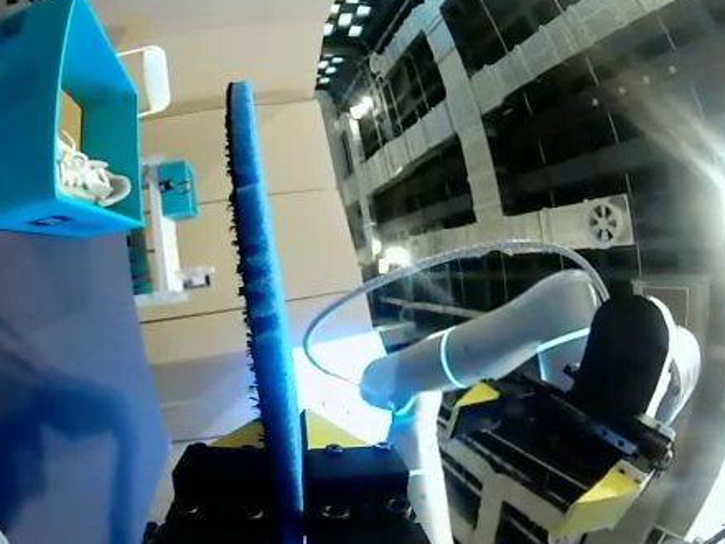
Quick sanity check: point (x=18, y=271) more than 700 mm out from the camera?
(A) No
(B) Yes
(A) No
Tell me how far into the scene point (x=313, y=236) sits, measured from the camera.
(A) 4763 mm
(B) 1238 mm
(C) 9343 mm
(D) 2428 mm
(D) 2428 mm
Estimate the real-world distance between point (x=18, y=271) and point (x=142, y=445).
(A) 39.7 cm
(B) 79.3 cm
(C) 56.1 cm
(C) 56.1 cm
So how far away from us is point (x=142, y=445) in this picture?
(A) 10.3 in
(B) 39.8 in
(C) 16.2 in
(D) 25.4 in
(D) 25.4 in
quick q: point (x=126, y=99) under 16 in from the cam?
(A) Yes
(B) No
(B) No
